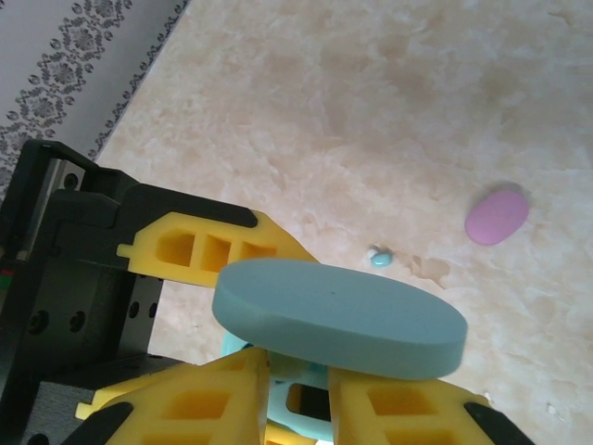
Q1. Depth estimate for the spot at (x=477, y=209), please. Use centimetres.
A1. 36.0 cm.

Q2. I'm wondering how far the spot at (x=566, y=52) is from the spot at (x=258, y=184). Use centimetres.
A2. It comes to 37.2 cm.

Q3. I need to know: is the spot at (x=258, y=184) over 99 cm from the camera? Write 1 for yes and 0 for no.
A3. 0

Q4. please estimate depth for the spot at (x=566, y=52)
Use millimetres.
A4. Somewhere near 383 mm.

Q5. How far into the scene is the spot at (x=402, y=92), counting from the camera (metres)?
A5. Its depth is about 0.434 m.

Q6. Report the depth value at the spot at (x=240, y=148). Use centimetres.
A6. Approximately 49.4 cm.

